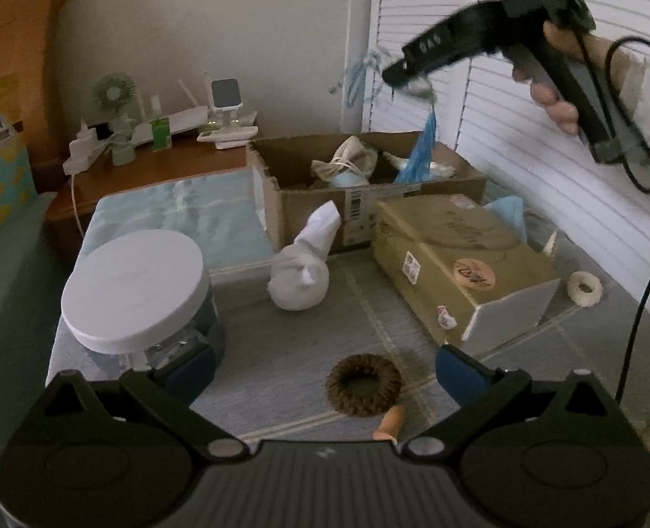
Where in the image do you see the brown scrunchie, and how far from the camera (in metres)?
[363,385], 0.206 metres

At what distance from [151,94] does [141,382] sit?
0.937m

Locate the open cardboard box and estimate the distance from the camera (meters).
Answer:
[366,188], 0.280 meters

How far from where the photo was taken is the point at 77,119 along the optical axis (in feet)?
2.293

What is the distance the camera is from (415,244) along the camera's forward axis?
236 mm

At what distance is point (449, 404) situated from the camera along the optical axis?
197mm

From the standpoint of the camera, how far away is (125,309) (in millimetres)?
161

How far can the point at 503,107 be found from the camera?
44.1cm

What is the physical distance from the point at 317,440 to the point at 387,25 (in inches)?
36.94

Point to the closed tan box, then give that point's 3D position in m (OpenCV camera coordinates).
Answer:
[458, 261], at (0.088, -0.001, 0.213)

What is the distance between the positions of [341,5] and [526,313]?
0.963m

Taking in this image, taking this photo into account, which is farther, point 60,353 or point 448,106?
point 448,106

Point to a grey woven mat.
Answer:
[284, 339]

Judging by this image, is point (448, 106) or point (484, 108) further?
point (448, 106)

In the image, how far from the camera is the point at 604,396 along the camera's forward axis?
63mm

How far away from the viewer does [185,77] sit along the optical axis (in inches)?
30.38

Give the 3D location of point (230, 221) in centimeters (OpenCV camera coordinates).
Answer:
(-10.0, -4.5, 35.2)

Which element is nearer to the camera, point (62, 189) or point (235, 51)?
point (62, 189)

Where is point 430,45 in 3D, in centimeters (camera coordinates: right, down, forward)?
(7.2, -15.1, 19.2)

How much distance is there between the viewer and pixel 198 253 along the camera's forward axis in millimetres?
199

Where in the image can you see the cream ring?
(585, 289)

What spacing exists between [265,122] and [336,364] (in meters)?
0.882
